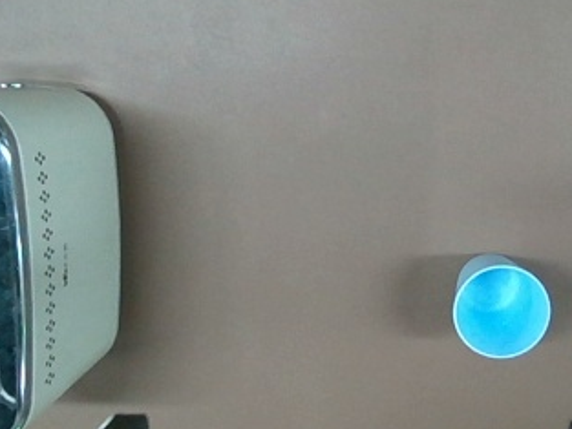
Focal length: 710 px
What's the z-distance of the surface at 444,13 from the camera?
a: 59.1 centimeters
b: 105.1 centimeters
a: 59.1 centimeters
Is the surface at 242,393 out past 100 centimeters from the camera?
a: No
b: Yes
a: No
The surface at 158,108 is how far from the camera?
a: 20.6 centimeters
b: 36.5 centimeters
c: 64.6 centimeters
c: 64.6 centimeters
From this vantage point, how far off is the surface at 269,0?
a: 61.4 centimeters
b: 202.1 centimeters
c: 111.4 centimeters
a: 61.4 centimeters
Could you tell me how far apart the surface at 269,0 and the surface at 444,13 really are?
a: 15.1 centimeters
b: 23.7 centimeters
a: 15.1 centimeters
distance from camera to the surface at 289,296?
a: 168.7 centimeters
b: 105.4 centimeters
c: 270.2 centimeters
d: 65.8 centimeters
d: 65.8 centimeters
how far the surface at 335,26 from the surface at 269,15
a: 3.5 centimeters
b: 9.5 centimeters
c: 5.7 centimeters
c: 5.7 centimeters
